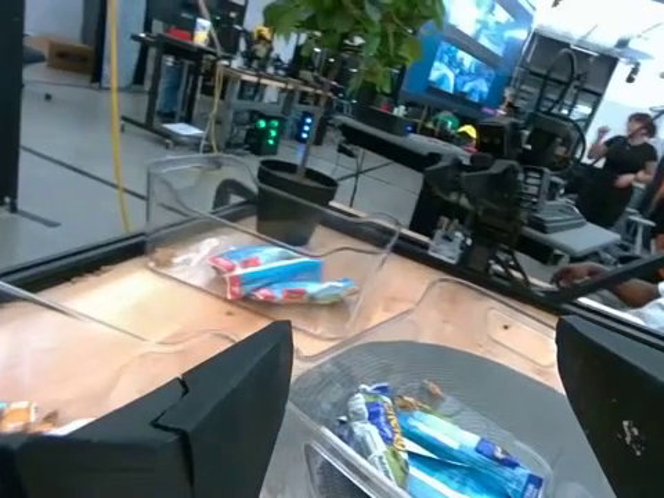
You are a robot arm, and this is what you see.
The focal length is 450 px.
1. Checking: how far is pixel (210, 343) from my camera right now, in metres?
Around 0.398 metres.
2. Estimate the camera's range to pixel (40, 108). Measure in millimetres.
I'd estimate 4633 millimetres.
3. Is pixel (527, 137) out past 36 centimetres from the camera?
Yes.
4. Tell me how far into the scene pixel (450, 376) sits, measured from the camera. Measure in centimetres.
I'd say 44.2 centimetres.
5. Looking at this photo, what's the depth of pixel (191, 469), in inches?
Pixel (191, 469) sits about 2.5 inches away.
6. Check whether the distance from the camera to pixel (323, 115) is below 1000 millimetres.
Yes.
